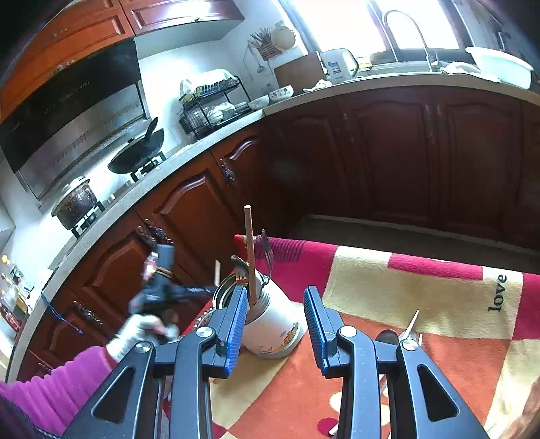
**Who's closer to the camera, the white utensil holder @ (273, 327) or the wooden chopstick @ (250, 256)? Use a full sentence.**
Depth-wise, of the white utensil holder @ (273, 327) and the wooden chopstick @ (250, 256), the nearer is the wooden chopstick.

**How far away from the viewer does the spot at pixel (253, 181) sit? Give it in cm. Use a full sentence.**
Measured from the camera, the spot at pixel (253, 181) is 100.9cm away.

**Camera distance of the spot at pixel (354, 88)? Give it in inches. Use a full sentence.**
Measured from the camera, the spot at pixel (354, 88) is 23.6in away.

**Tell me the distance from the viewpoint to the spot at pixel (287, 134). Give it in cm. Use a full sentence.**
The z-distance from the camera to the spot at pixel (287, 134) is 97.9cm.

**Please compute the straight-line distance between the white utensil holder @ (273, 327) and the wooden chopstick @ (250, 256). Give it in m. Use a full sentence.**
The wooden chopstick @ (250, 256) lies at a distance from the white utensil holder @ (273, 327) of about 0.114m.

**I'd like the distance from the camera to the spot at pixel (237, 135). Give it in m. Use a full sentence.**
The spot at pixel (237, 135) sits 0.882m from the camera.

